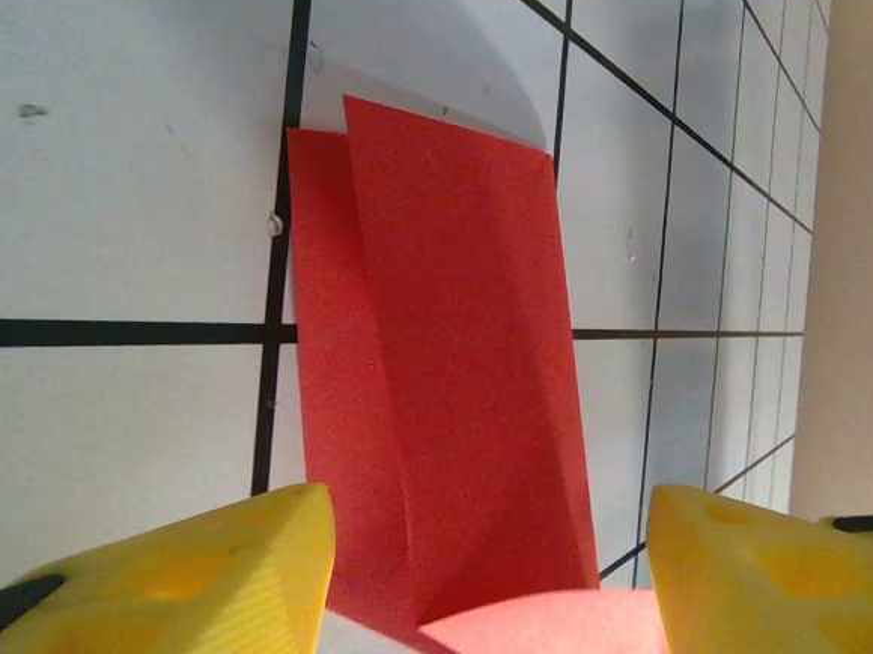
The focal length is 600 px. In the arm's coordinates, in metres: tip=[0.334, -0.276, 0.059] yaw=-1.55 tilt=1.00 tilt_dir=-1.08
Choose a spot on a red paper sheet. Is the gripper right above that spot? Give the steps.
Red paper sheet: at (413, 203)
Spot straight below the gripper: (297, 453)
Offset right in the picture ≈ 0.027 m
Offset up in the picture ≈ 0.052 m
Picture right, in the arm's axes = (cos(yaw), sin(yaw)) = (cos(-1.55), sin(-1.55)) = (0.021, -1.000)
Picture up, in the arm's axes = (-sin(yaw), cos(yaw)) = (1.000, 0.021)
Move = offset right × picture right + offset up × picture up = 0.027 × (0.021, -1.000) + 0.052 × (1.000, 0.021) = (0.053, -0.026) m
Target = tip + move = (0.334, -0.276) + (0.053, -0.026) = (0.387, -0.302) m
Length of the move = √(0.053² + (-0.026)²) = 0.059 m
Lined up (within 0.02 m)? 0.059 ≥ 0.02, so no
